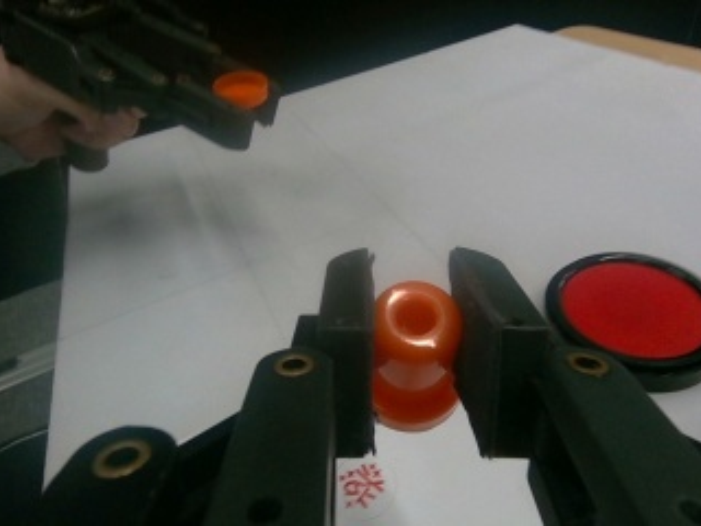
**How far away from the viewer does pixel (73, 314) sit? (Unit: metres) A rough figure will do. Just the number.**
0.27

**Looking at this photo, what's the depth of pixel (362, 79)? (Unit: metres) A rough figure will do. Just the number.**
0.48

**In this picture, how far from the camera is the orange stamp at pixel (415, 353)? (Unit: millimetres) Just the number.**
83

